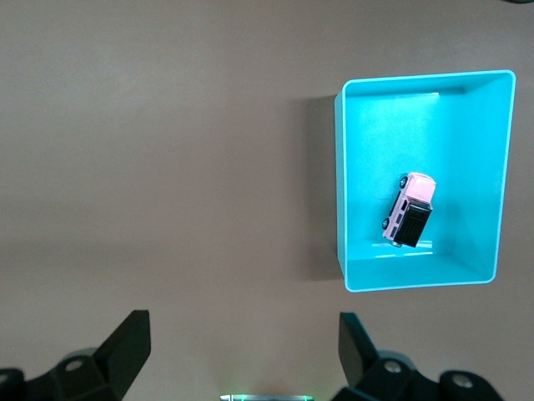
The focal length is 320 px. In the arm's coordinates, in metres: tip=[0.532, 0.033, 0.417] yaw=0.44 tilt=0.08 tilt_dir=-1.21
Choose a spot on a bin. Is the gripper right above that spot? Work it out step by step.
Bin: pixel (340, 185)
Where the gripper would land: (262, 189)
Offset right in the image ≈ 0.129 m
Offset up in the image ≈ 0.012 m
Image right, in the arm's axes = (cos(yaw), sin(yaw)) = (cos(0.44), sin(0.44)) = (0.905, 0.426)
Image up, in the arm's axes = (-sin(yaw), cos(yaw)) = (-0.426, 0.905)
Move = offset right × image right + offset up × image up = 0.129 × (0.905, 0.426) + 0.012 × (-0.426, 0.905) = (0.112, 0.066) m
New position = tip + move = (0.532, 0.033) + (0.112, 0.066) = (0.644, 0.099) m
Length of the move = √(0.112² + 0.066²) = 0.130 m
Lined up (within 0.02 m)? 0.130 ≥ 0.02, so no
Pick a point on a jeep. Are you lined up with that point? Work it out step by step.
Jeep: pixel (409, 210)
Where the gripper would land: (262, 189)
Offset right in the image ≈ 0.245 m
Offset up in the image ≈ -0.033 m
Image right, in the arm's axes = (cos(yaw), sin(yaw)) = (cos(0.44), sin(0.44)) = (0.905, 0.426)
Image up, in the arm's axes = (-sin(yaw), cos(yaw)) = (-0.426, 0.905)
Move = offset right × image right + offset up × image up = 0.245 × (0.905, 0.426) + (-0.033) × (-0.426, 0.905) = (0.236, 0.075) m
New position = tip + move = (0.532, 0.033) + (0.236, 0.075) = (0.768, 0.108) m
Length of the move = √(0.236² + 0.075²) = 0.248 m
Lined up (within 0.02 m)? 0.248 ≥ 0.02, so no
